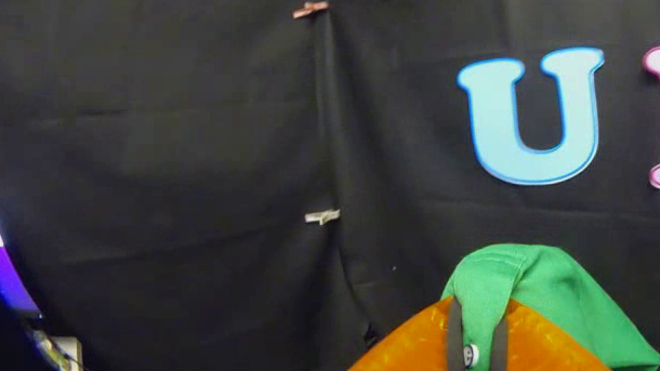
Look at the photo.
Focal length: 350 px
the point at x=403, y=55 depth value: 85.3 cm
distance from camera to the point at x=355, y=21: 96.2 cm
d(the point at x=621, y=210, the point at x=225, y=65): 107.3 cm
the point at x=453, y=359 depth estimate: 8.9 cm
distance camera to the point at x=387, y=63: 89.5 cm
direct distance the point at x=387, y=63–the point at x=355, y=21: 21.6 cm
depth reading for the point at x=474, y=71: 70.4 cm
